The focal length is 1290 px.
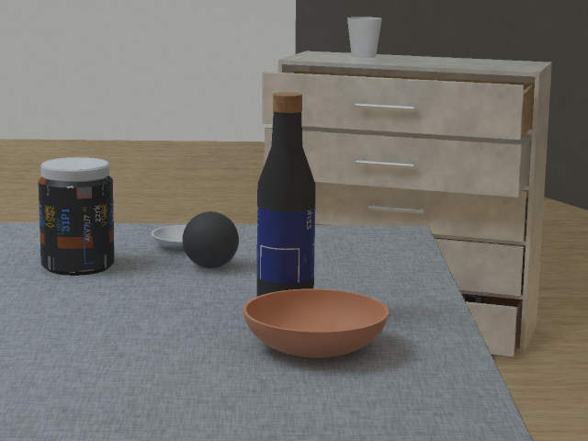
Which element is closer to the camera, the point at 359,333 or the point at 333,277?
the point at 359,333

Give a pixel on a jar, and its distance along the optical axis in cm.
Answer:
(76, 216), 146.7 cm

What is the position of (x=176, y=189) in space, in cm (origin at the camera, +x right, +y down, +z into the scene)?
(-44.6, -11.7, 491.9)

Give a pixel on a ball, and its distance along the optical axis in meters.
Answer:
(210, 240), 1.491 meters

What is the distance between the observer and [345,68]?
3.343m

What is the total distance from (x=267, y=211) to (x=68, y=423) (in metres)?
0.347

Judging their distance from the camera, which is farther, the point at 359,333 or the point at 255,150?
the point at 255,150

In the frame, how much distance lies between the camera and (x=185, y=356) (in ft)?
4.002

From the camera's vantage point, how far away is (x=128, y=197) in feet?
15.684

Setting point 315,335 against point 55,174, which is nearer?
point 315,335

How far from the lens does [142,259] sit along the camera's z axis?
1562 millimetres

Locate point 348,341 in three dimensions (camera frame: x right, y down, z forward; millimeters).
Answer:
(50, 111, 1186)

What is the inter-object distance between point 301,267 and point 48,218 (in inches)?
13.02

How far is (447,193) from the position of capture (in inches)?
121.26

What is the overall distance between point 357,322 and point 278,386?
6.37 inches

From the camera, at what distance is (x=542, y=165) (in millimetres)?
3170

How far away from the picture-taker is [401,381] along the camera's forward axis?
1162 mm

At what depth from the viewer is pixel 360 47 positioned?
3.218 metres

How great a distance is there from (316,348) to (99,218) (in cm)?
40.2
